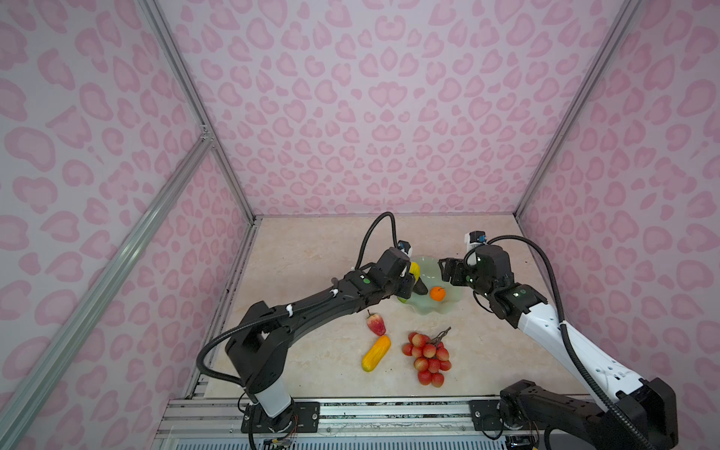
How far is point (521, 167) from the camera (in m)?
1.09
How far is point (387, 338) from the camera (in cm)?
86.1
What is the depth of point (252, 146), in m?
1.01
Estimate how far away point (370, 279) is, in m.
0.63
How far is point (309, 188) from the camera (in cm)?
116.2
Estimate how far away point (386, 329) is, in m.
0.90
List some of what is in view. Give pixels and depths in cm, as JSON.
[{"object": "red fake lychee bunch", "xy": [431, 358], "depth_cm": 79.5}]
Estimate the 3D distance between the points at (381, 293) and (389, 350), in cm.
32.6
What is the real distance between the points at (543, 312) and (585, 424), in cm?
18.5
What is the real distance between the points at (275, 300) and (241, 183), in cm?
50.7
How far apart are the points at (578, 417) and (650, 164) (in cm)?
63.4
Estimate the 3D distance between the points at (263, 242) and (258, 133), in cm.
42.8
